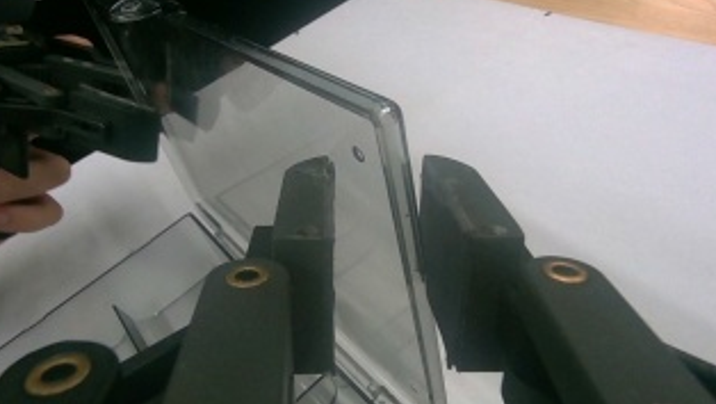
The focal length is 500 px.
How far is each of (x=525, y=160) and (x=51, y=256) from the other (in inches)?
12.78

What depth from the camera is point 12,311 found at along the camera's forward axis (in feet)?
1.02

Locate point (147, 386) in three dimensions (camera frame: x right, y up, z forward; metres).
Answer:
(-0.027, -0.023, 0.061)

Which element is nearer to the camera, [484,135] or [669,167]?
[669,167]

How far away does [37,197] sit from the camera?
0.894 ft

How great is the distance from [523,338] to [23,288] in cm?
35.6

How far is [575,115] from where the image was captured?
0.32 m

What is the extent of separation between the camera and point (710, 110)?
0.947 feet

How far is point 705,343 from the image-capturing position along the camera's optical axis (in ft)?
0.66

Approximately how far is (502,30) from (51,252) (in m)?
0.38

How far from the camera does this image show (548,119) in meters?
0.32

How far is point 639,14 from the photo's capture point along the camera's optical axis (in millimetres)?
404

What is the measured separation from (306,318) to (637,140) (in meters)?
0.28

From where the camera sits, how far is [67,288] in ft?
1.03

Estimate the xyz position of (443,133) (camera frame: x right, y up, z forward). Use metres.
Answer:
(0.057, 0.045, 0.332)

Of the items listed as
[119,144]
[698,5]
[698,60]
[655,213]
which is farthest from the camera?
[698,5]

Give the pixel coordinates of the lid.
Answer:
(236, 124)

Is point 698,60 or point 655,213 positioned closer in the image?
point 655,213
